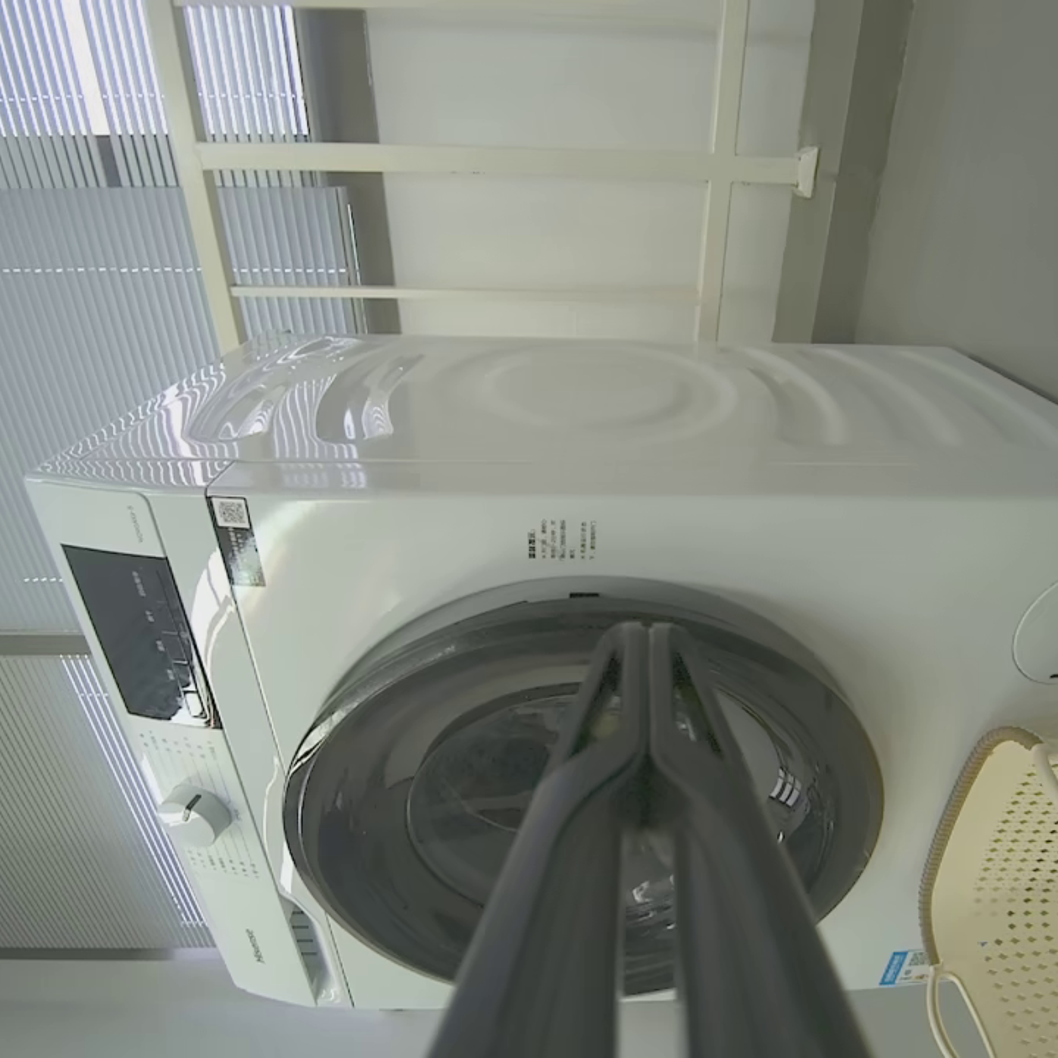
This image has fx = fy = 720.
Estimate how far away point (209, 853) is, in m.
0.59
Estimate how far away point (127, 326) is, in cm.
121.0
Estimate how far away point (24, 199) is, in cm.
112.0
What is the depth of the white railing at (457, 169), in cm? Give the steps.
Actual size: about 89.2 cm
Edges: (177, 175), (816, 163)
Size in pixels = sqrt((816 - 177)^2 + (175 - 163)^2) = 639 px
Distance from the camera = focal length * actual size / size in pixels = 720 * 89.2 / 639 = 100.5 cm
